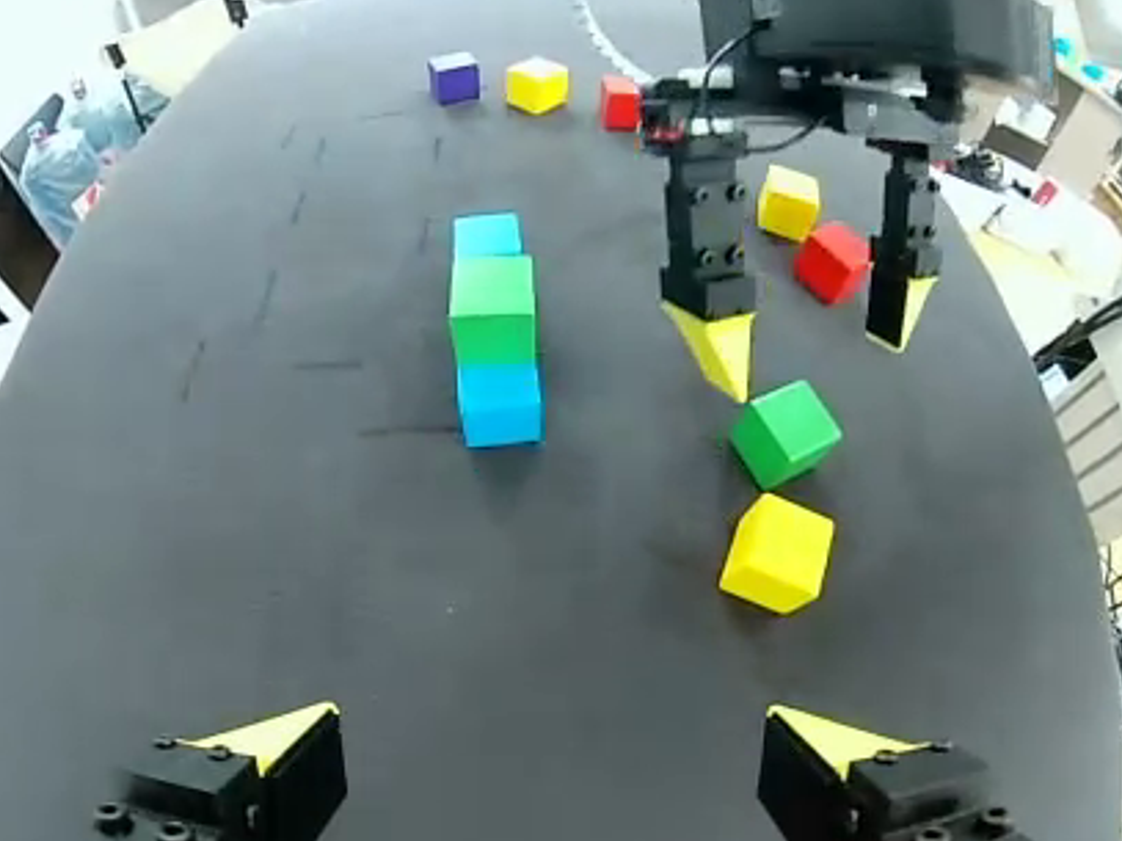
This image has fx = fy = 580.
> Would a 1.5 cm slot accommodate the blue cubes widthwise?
No.
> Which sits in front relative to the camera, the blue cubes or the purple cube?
Measured from the camera, the closer of the blue cubes and the purple cube is the blue cubes.
